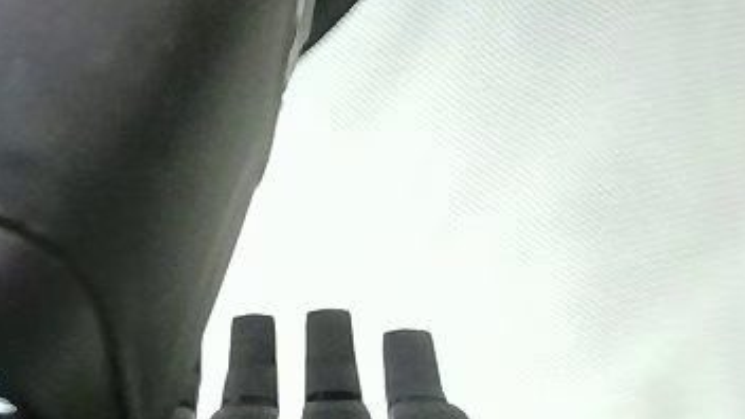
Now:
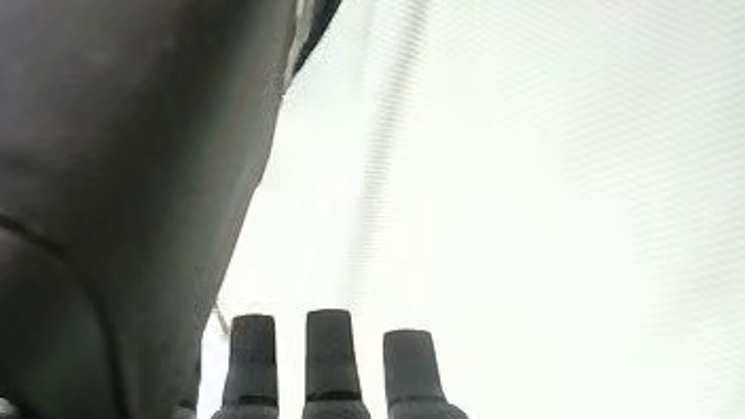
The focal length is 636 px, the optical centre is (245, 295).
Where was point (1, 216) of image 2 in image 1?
on the gripper
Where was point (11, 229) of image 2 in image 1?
on the gripper
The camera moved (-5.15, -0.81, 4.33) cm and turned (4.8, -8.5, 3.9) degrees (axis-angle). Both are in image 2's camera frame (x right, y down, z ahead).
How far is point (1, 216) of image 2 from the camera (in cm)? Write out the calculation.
Same point in image 1: it moves with the camera, so can't triangulate
Estimated depth ≈ 5.0 cm
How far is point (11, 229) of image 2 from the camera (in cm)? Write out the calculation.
Same point in image 1: it moves with the camera, so can't triangulate
Estimated depth ≈ 5.0 cm
